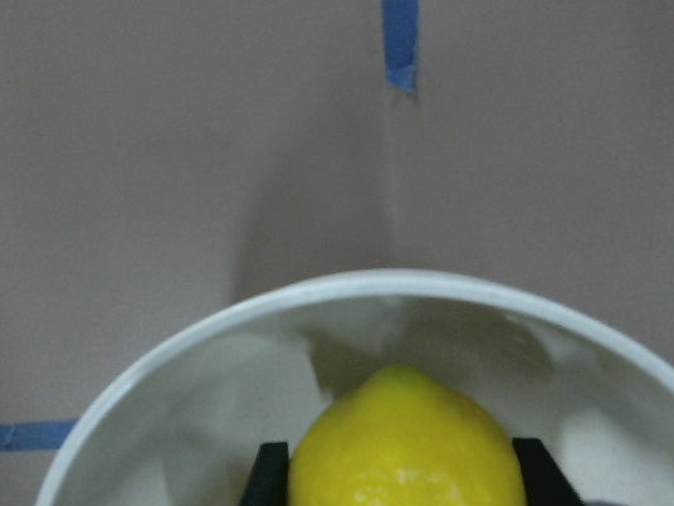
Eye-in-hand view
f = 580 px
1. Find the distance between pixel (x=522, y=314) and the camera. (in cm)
16.0cm
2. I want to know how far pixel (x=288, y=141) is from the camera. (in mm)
164mm
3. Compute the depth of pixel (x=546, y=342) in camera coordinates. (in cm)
16.5cm
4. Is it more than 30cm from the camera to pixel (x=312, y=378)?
No
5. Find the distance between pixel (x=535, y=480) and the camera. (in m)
0.130m
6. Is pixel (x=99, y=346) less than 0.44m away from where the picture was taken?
Yes
